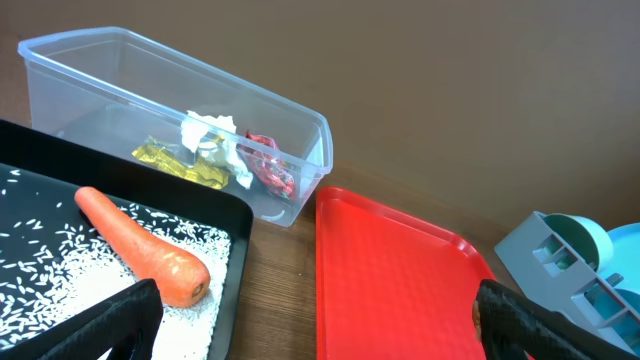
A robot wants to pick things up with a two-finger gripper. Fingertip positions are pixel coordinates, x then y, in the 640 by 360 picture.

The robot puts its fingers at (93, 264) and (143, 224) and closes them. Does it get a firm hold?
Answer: Yes

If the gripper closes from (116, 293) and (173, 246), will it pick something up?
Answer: Yes

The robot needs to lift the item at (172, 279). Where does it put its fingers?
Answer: [[94, 274], [159, 233]]

